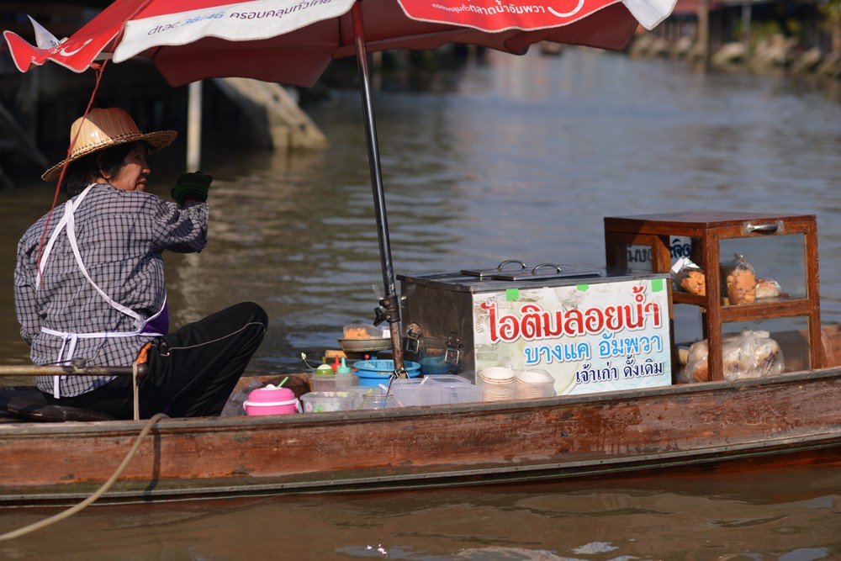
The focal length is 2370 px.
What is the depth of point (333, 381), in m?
11.90
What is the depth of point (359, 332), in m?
12.76
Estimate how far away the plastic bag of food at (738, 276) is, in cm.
1189.8
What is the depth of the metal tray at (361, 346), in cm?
1239.8
